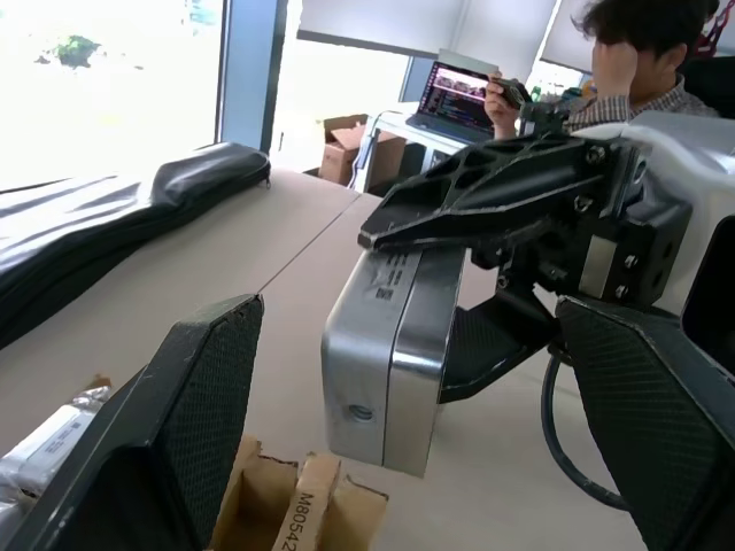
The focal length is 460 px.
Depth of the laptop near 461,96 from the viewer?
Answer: 135.5 centimeters
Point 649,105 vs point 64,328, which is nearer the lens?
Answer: Point 64,328
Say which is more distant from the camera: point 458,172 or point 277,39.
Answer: Point 277,39
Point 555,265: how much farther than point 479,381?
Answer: 2.1 centimeters
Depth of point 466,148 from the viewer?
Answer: 12.1 centimeters
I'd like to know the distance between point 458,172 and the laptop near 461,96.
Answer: 137.0 centimeters
